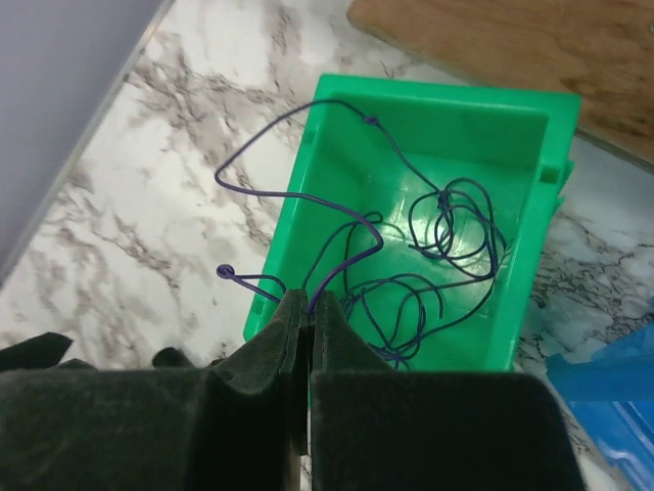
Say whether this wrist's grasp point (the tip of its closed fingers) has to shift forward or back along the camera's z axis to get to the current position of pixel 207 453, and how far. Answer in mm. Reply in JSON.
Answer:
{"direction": "back", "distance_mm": 114}

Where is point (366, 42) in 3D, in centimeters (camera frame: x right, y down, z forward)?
(2.6, -14.7, 28.6)

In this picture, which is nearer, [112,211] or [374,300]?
[374,300]

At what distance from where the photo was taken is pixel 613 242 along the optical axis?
21.3cm

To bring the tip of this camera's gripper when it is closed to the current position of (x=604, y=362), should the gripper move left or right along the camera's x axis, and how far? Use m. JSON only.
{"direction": "right", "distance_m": 0.106}

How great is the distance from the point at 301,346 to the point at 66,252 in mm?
375

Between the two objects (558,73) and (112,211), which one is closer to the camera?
(558,73)

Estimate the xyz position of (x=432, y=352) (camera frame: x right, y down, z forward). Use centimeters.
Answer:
(6.1, 6.2, 23.8)

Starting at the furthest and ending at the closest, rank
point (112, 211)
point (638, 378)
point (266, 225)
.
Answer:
1. point (112, 211)
2. point (266, 225)
3. point (638, 378)

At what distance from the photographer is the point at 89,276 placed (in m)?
0.362

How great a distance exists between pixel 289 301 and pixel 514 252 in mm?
94

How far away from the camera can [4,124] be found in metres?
0.381

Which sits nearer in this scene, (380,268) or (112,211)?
(380,268)

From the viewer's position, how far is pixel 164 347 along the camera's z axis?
0.319 meters

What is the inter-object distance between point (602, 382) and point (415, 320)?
11.3cm

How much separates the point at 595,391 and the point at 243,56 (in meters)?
0.324

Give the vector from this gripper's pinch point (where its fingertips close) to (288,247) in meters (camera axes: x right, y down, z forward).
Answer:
(-0.014, -0.020, 0.051)

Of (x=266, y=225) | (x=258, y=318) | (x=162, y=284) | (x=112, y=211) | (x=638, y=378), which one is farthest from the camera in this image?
(x=112, y=211)

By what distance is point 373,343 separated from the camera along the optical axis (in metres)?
0.252

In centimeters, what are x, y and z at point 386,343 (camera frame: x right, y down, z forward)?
(3.5, 5.9, 24.7)

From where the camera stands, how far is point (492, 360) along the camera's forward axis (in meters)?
0.158

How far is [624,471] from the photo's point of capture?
0.159 meters

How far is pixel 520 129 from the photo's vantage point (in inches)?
7.05

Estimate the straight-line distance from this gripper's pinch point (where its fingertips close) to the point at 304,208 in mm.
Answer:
67

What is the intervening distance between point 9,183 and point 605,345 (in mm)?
534

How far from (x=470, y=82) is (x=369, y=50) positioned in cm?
7.9

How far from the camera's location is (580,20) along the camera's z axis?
22.3 centimetres
